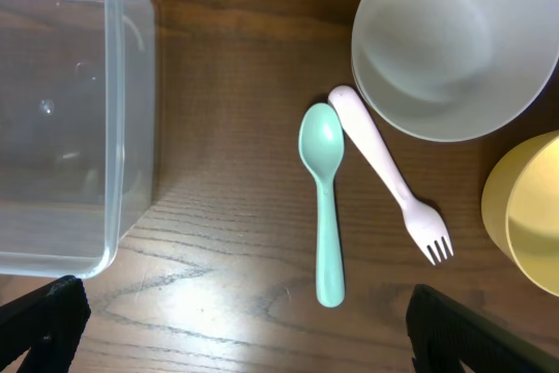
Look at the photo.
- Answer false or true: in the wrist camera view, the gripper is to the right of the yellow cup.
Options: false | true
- false
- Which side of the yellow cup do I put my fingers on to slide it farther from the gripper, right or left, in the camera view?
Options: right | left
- left
